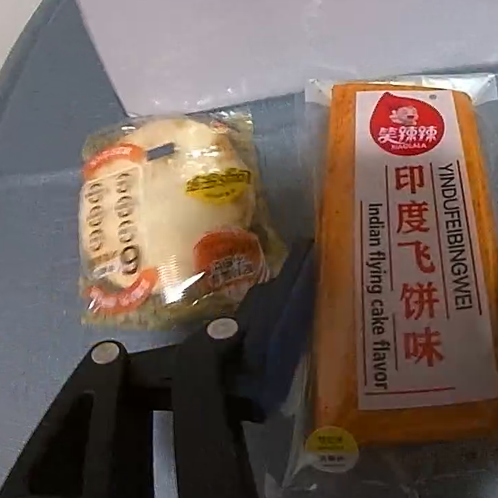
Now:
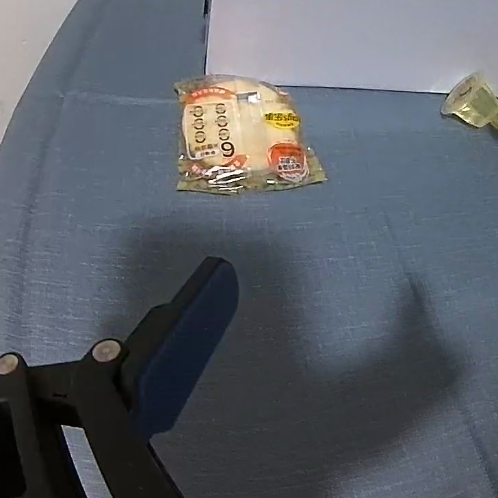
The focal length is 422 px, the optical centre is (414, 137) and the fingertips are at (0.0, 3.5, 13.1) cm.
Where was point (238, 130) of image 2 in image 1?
[149, 219]
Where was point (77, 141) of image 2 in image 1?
out of view
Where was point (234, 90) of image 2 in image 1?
[146, 144]
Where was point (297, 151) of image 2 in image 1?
[244, 242]
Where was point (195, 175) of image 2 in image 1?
[96, 307]
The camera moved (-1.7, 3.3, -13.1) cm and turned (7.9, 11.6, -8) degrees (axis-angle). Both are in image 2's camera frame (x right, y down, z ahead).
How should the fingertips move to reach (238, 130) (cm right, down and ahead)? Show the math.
Match in image 1: (149, 219)
Lens distortion: too large to triangulate
Estimated depth ≈ 22.6 cm
Right of the camera ≈ -10.0 cm
Down from the camera ≈ -0.4 cm
Offset = (right, down, depth) - fingertips = (-10.0, -0.4, 22.6) - (0.0, 3.5, 13.1) = (-10.0, -3.9, 9.5) cm
Between the fingers? no
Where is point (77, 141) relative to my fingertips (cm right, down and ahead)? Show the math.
Match in image 1: out of view, so can't triangulate
Estimated depth ≈ 19.1 cm
Right of the camera ≈ -20.0 cm
Down from the camera ≈ 0.3 cm
Offset = (right, down, depth) - fingertips = (-20.0, 0.3, 19.1) - (0.0, 3.5, 13.1) = (-20.0, -3.2, 6.0) cm
Between the fingers? no
